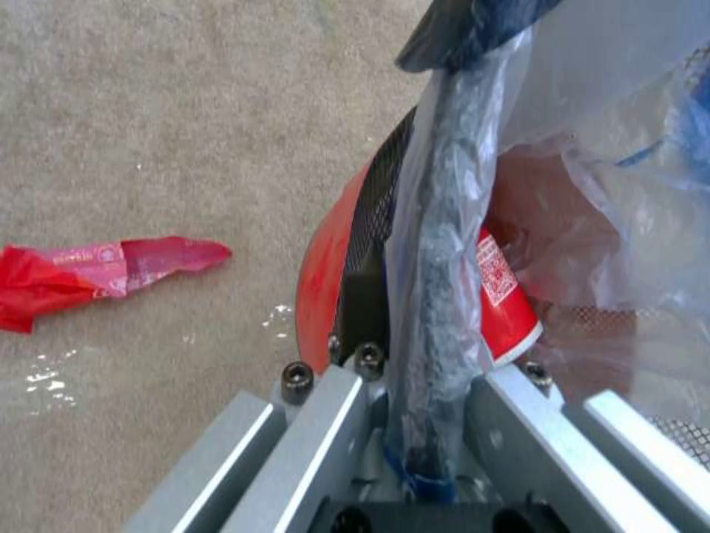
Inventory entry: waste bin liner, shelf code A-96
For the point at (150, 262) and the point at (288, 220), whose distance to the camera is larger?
point at (288, 220)
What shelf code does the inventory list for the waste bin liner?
The waste bin liner's shelf code is A-96.
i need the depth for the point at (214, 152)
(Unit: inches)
18.9
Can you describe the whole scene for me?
The view looks down past a gripper's metal bars at a speckled grey-brown floor, where a crumpled red wrapper lies on the left. On the right is a rounded mesh container lined with a translucent plastic bag, and a red cup-like item with a white rim is visible there.
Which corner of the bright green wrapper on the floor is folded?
The wrapper on the floor is red, not green.
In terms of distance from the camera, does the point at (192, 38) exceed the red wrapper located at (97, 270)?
Yes.
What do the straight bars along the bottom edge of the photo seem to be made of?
Silver-grey metal
